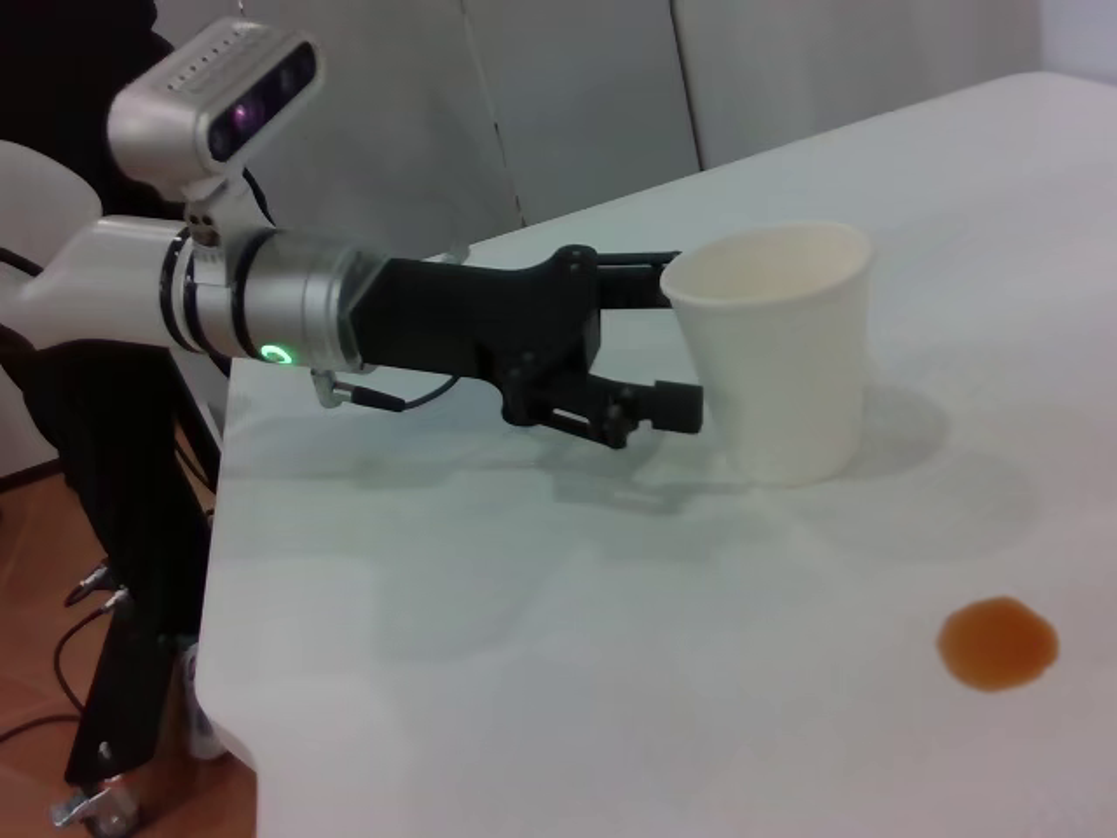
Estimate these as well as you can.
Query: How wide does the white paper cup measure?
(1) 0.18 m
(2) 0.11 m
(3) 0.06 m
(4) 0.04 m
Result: 3
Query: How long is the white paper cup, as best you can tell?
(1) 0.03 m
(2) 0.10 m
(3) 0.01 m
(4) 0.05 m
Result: 2
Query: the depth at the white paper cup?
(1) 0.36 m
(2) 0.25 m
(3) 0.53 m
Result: 1
